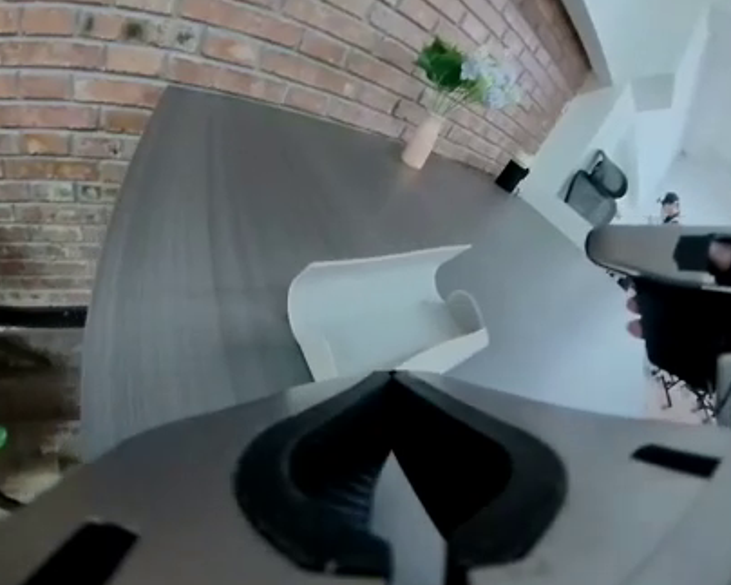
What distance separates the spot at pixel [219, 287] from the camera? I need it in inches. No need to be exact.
Somewhere near 7 inches.
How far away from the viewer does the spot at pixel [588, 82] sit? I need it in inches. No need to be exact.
30 inches, roughly.
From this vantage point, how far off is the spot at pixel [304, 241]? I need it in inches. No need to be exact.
Depth: 10 inches.
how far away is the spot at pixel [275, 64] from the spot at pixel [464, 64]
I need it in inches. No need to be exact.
roughly 15 inches
